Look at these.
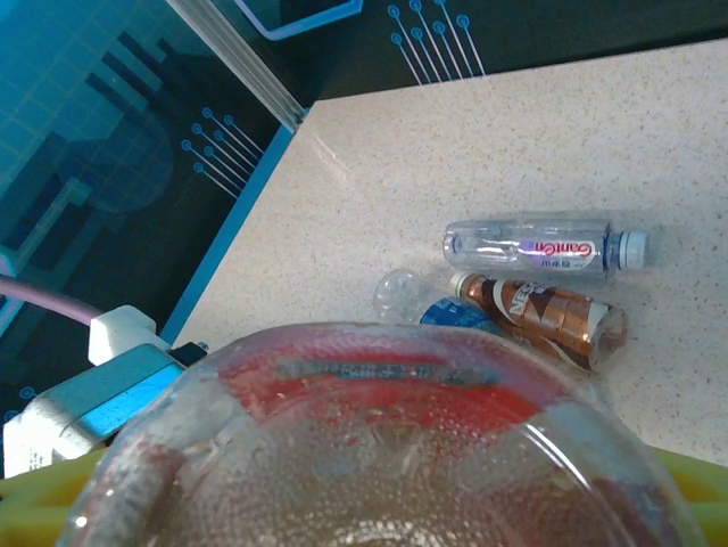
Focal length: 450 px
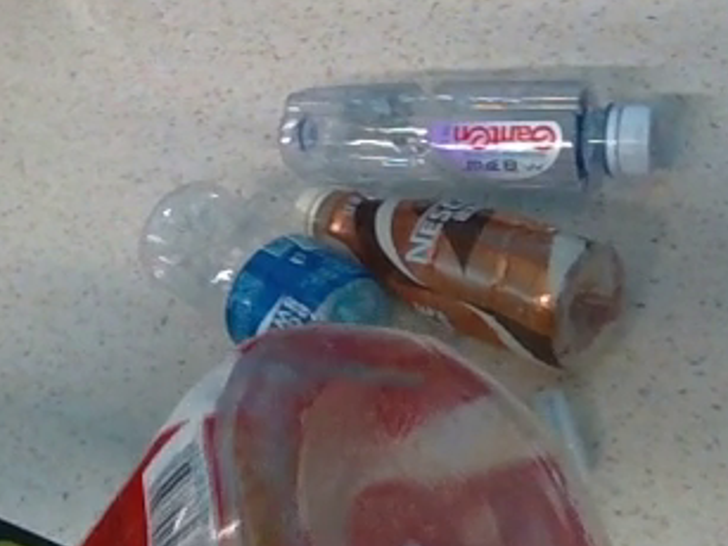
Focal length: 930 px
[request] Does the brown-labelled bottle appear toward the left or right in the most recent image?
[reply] right
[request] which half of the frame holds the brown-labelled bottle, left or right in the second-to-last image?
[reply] right
